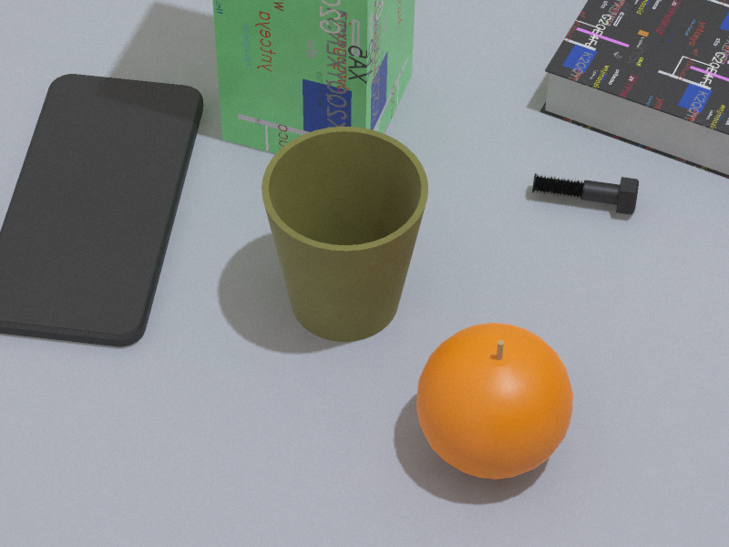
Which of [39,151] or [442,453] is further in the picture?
[39,151]

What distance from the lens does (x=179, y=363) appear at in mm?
831

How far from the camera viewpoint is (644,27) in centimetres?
92.8

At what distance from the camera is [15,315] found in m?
0.84

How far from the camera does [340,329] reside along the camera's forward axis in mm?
830

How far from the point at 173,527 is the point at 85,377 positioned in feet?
0.29

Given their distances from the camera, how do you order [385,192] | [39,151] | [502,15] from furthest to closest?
[502,15] → [39,151] → [385,192]

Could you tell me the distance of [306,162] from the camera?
0.82 meters

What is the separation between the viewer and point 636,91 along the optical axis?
35.43 inches

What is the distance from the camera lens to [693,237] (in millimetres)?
881

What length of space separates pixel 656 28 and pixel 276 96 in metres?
0.20

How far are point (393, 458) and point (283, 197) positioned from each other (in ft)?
0.41

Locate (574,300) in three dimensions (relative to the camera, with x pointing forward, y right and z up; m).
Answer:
(0.856, 0.096, -0.012)

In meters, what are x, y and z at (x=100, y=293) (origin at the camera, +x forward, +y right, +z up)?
(0.845, -0.119, -0.009)

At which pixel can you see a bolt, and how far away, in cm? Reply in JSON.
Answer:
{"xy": [593, 190], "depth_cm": 88.3}

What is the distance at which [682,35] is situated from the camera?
3.035ft

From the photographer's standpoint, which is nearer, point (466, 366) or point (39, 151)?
point (466, 366)

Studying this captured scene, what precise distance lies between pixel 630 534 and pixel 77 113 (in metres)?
0.34
